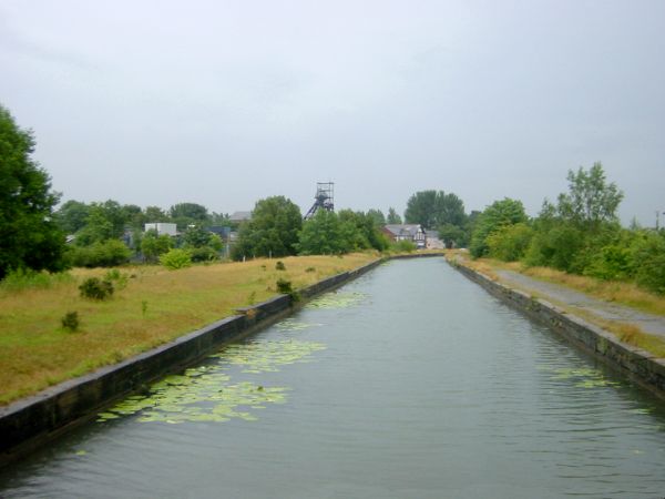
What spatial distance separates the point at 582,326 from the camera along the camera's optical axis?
15336 mm

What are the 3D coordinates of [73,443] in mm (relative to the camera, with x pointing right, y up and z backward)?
(-2809, -2099, -7594)

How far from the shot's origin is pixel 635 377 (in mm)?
11312

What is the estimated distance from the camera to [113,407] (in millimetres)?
9133

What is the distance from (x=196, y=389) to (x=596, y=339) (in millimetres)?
8033

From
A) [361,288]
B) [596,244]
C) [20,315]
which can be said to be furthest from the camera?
[361,288]

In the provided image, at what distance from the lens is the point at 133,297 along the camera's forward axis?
2028 centimetres

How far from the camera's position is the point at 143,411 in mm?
8984

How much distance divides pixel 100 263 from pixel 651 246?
49491 millimetres

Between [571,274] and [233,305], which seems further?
[571,274]

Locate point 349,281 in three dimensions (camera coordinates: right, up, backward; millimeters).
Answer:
(1102, -2027, -44906)

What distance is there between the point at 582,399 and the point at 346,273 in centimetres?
3531

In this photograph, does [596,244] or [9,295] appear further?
[596,244]

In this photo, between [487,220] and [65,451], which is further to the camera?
[487,220]

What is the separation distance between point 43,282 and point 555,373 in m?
16.8

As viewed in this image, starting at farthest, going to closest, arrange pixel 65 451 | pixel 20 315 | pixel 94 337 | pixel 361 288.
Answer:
pixel 361 288
pixel 20 315
pixel 94 337
pixel 65 451

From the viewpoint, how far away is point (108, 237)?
261 ft

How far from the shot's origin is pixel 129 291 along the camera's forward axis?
2264cm

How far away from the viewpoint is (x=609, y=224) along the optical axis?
34.0 metres

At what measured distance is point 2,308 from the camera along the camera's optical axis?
15602mm

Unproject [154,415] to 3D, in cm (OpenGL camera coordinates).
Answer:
(-224, -209, -882)

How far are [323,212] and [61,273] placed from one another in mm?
49337

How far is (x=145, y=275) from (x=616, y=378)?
28781 millimetres
